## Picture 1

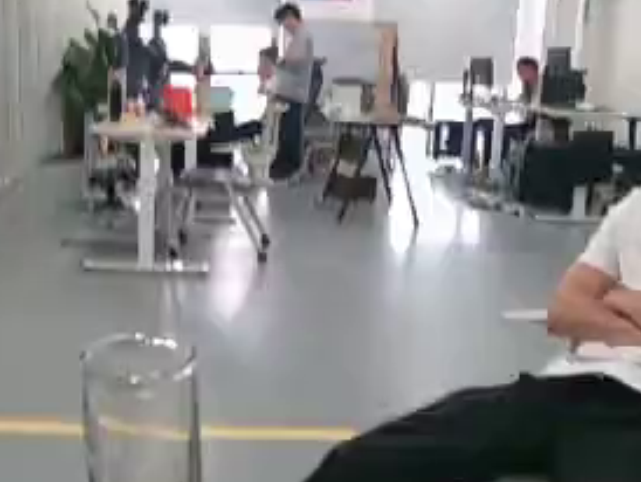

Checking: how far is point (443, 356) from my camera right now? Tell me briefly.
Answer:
The z-distance from the camera to point (443, 356) is 3.8 metres.
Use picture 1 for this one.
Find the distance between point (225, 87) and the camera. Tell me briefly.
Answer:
From the lens, point (225, 87) is about 7.2 metres away.
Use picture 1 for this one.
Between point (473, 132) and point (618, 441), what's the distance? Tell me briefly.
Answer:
The estimated distance from point (618, 441) to point (473, 132) is 6.0 metres.
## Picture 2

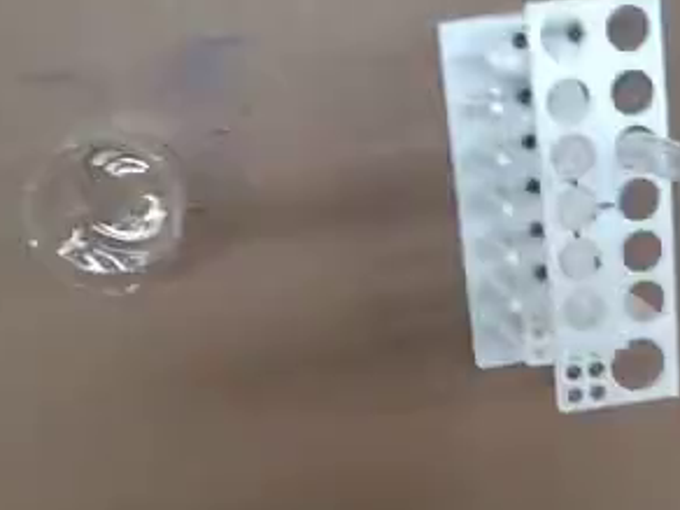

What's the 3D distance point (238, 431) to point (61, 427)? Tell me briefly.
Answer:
The 3D distance between point (238, 431) and point (61, 427) comes to 0.1 metres.
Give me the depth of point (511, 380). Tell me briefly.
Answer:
The range from the camera to point (511, 380) is 0.6 metres.
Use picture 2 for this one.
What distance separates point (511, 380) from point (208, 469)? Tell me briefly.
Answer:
From point (511, 380) to point (208, 469) it is 0.2 metres.
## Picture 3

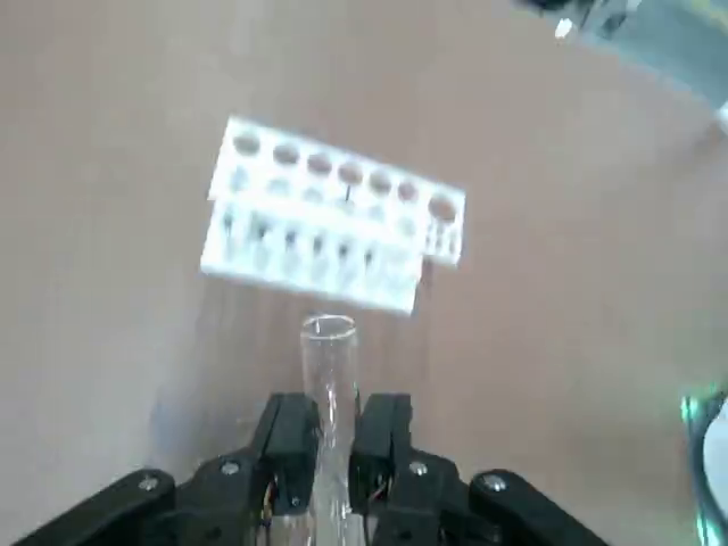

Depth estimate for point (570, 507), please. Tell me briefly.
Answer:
The distance between the lens and point (570, 507) is 0.5 metres.
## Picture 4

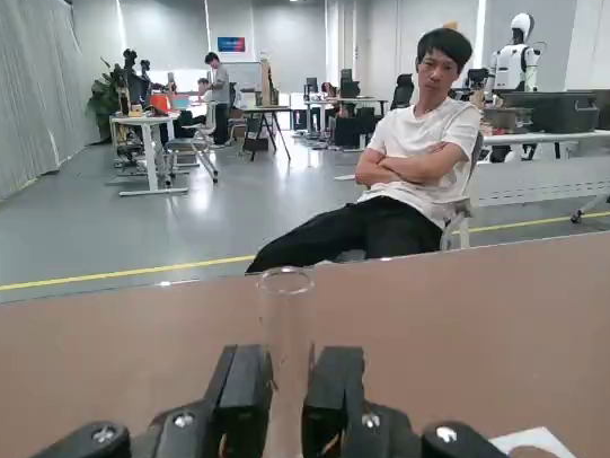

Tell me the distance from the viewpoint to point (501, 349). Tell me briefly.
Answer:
Point (501, 349) has a depth from the camera of 0.5 metres.
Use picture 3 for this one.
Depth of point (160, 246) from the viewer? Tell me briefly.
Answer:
Looking through the camera, point (160, 246) is about 0.4 metres away.
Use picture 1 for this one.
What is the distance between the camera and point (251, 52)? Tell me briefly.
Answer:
Point (251, 52) has a depth from the camera of 7.4 metres.
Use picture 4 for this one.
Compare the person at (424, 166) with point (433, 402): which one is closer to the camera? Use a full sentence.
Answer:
Comparing the person at (424, 166) and point (433, 402), the smaller distance from the camera belongs to point (433, 402).
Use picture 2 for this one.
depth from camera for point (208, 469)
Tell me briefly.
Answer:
The distance between the lens and point (208, 469) is 0.6 metres.
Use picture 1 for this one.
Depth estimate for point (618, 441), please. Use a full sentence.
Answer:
From where the picture was taken, point (618, 441) is about 1.5 metres away.
